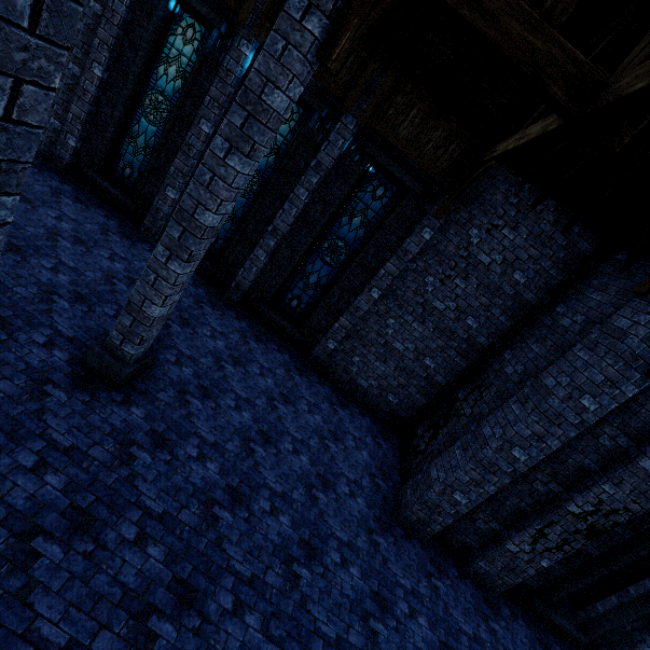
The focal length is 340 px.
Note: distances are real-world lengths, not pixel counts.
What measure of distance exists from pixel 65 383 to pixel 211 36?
8.29 metres

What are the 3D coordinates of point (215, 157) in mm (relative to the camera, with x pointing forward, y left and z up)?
(4207, 1352, 2050)

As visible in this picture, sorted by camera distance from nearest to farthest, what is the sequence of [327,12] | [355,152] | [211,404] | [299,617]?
[327,12]
[299,617]
[211,404]
[355,152]

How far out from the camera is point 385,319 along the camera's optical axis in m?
9.46

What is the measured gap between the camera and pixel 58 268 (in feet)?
22.3

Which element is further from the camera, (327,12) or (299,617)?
(299,617)

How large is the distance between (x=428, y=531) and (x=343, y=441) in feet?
8.48

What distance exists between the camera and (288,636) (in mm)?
4469

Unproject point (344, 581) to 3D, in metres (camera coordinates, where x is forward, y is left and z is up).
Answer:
(5.59, -0.31, -4.15)

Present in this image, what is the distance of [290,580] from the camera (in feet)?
16.5

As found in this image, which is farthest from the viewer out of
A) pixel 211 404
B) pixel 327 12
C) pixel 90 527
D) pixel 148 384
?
pixel 211 404

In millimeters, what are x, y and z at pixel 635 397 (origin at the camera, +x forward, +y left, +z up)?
(6084, -5394, -1255)

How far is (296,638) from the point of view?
452 cm

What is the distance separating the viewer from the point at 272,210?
922cm

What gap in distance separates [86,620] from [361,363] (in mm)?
7648

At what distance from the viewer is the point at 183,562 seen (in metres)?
4.35

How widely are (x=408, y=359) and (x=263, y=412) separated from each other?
14.5 feet

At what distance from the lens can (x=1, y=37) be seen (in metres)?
1.39

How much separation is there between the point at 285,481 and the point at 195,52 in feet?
33.5

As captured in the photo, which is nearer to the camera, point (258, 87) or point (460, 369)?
point (258, 87)

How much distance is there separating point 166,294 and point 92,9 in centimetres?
852

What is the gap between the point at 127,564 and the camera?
156 inches
